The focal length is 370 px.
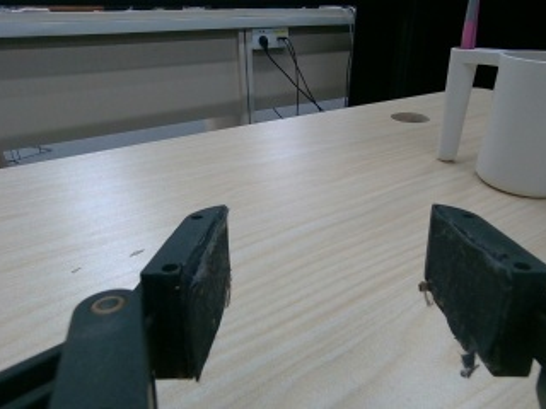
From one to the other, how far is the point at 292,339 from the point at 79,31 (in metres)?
1.374

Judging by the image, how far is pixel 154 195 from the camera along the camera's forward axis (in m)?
0.294

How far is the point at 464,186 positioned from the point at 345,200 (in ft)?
0.340

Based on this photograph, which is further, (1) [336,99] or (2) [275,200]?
(1) [336,99]

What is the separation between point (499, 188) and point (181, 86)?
1373 mm

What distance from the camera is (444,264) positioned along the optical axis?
90 millimetres

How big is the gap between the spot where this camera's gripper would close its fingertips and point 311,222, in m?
0.139

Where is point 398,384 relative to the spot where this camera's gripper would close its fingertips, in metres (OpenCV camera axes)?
(0.032, 0.064, 0.031)

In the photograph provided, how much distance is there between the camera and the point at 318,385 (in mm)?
145

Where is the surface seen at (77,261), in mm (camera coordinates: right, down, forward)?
(-113, 33, 223)

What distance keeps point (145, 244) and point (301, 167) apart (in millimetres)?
154

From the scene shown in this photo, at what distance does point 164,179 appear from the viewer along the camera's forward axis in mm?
318

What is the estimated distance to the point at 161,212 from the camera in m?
0.271

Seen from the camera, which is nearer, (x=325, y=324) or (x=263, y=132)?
(x=325, y=324)

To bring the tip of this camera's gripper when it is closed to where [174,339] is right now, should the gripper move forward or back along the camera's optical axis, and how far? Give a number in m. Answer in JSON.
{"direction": "back", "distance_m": 0.039}

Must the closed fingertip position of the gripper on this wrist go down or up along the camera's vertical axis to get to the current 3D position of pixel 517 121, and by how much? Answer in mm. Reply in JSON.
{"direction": "up", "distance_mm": 67}

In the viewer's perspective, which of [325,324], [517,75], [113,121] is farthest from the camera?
[113,121]

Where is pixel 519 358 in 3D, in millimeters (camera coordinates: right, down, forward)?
(49, 31, 70)

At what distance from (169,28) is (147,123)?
35.9 cm

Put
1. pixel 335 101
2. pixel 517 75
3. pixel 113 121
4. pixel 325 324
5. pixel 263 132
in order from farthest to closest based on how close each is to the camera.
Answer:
pixel 335 101
pixel 113 121
pixel 263 132
pixel 517 75
pixel 325 324

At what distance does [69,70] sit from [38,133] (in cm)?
23.9

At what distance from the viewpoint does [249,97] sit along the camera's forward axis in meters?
1.602

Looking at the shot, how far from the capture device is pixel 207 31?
55.78 inches

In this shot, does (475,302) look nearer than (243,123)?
Yes

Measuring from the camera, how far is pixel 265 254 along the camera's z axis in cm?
22.2

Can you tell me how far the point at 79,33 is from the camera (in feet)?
4.023

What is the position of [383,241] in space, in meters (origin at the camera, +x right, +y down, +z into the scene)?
(0.070, 0.023, 0.230)
